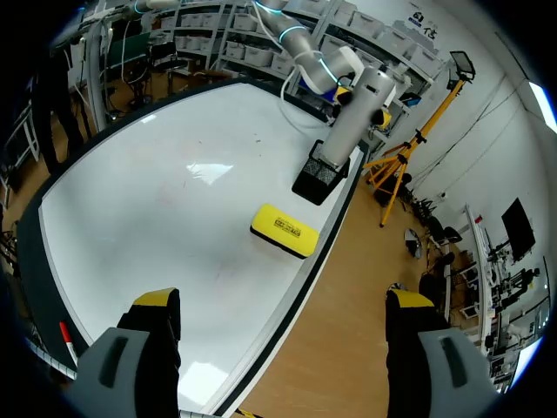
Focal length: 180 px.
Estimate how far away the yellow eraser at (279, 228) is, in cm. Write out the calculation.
Real size ≈ 11.0 cm
Endpoints: (255, 215), (314, 248)
Size in the image = √((314 − 255)² + (248 − 215)²) = 68 px
Distance = focal length × real size / size in the image = 180 × 11.0 / 68 = 29.1 cm
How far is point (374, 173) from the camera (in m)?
1.897
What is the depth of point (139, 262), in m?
0.208
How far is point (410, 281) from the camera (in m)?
1.392
